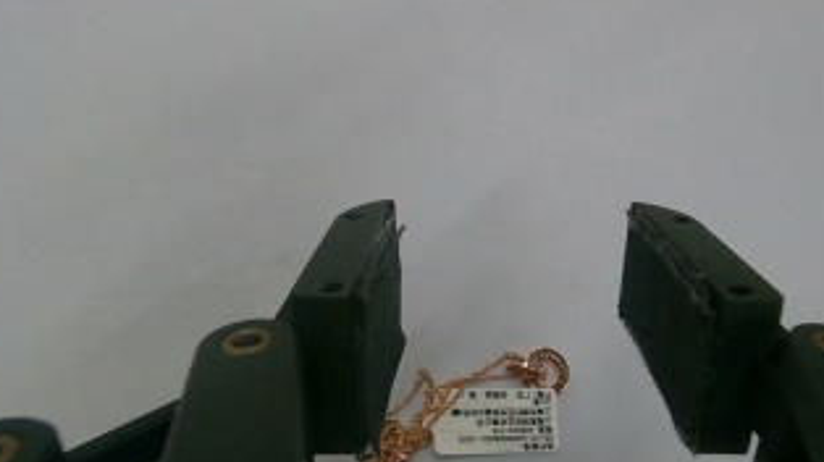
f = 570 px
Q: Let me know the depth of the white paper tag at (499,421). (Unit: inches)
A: ~5.5 in
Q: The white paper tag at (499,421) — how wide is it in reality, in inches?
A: ~0.6 in
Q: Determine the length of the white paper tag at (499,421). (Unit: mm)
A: ~28 mm
